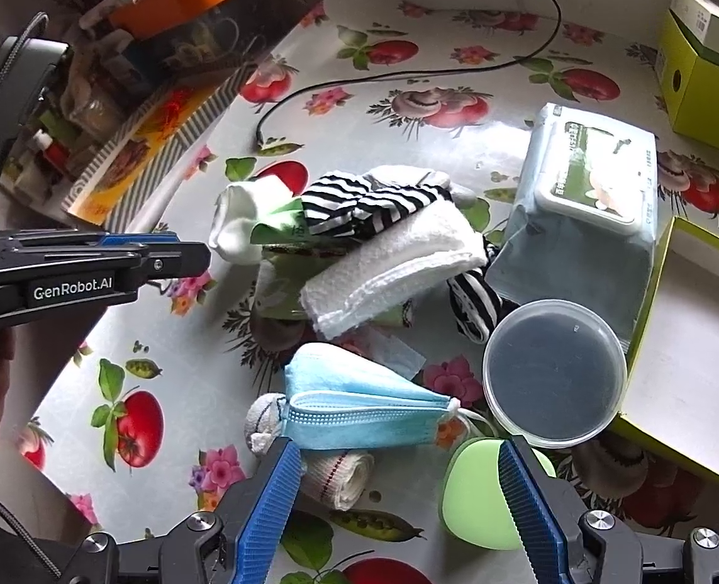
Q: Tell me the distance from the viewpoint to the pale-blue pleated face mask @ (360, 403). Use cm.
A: 18.4
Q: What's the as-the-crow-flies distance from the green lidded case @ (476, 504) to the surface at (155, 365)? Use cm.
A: 28.9
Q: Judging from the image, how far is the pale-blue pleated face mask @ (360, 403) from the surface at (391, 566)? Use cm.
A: 10.5
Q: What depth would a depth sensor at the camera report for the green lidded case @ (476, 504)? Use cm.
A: 13.9
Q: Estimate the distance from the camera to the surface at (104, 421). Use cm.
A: 30.0
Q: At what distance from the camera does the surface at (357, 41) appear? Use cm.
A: 45.5
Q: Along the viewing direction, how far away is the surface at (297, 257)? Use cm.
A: 26.3
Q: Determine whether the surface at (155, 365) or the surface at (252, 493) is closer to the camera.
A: surface at (252, 493)
